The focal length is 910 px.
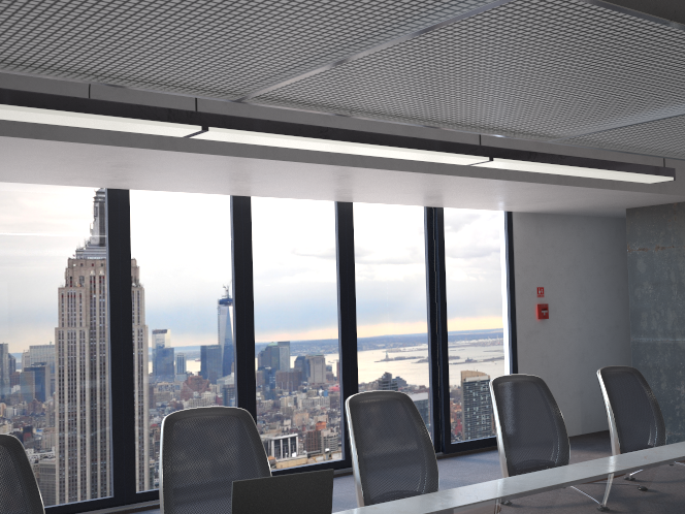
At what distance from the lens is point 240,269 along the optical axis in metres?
8.01

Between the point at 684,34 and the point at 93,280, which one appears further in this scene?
the point at 93,280

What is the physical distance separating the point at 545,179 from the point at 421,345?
2441mm

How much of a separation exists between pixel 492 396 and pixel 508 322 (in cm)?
513

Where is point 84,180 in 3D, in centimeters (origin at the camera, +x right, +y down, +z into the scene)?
(-186, -55, 661)

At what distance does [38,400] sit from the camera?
689 cm

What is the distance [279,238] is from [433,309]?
199 cm

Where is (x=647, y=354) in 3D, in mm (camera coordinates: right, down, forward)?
(3240, 1036, 9686)

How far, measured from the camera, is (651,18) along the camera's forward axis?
7.66 feet

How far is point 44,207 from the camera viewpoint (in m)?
7.01

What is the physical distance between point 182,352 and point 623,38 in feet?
18.6

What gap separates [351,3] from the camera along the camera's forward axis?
2.22m

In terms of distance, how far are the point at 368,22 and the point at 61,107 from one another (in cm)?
210

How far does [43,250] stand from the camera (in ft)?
22.9

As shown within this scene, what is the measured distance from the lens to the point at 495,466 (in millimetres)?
8739

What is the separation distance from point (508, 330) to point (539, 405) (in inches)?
195

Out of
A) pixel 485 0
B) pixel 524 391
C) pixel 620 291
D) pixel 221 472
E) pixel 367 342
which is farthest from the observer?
pixel 620 291

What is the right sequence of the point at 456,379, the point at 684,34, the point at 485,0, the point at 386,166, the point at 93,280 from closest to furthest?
the point at 485,0, the point at 684,34, the point at 386,166, the point at 93,280, the point at 456,379

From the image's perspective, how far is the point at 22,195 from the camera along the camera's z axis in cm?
691

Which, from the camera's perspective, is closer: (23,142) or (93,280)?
(23,142)

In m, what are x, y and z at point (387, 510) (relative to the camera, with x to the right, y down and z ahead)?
(0.18, 1.03, 3.69)

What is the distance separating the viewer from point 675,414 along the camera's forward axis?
30.9 ft

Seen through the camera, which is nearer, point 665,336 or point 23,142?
point 23,142
